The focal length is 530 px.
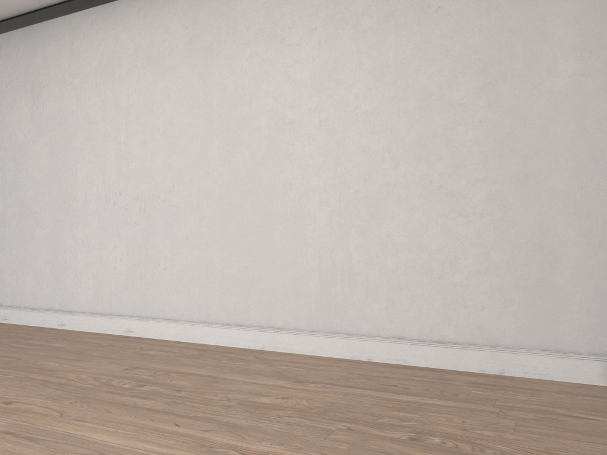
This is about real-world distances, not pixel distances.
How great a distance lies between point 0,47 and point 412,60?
142 inches

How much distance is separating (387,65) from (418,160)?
57 cm

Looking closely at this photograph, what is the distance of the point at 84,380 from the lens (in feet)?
8.49

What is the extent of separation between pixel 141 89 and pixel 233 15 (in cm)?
88

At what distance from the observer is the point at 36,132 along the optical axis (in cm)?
426

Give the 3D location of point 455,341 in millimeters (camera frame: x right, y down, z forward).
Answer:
(796, 574, 2752)

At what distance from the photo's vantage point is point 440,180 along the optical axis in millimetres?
2790

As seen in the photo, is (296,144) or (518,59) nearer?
(518,59)

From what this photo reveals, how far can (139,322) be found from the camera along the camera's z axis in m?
3.71

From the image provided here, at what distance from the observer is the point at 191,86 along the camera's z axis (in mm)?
3545

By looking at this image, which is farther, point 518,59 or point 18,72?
point 18,72

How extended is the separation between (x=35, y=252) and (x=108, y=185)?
97 centimetres

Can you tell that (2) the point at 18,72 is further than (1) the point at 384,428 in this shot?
Yes

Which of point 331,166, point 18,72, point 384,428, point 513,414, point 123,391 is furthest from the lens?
point 18,72

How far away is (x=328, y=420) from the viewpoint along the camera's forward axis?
6.54ft

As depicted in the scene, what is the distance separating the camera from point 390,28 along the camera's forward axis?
2.92m

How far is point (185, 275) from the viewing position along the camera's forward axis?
3.56 m

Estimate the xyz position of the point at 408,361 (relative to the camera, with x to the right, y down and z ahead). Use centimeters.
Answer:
(57, 70, 284)

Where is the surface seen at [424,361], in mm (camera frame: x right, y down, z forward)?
(645, 687, 2798)

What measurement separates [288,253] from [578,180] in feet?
5.29

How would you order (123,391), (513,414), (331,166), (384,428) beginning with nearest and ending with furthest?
(384,428), (513,414), (123,391), (331,166)

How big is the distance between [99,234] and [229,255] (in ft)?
3.89

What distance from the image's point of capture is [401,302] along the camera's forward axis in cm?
288
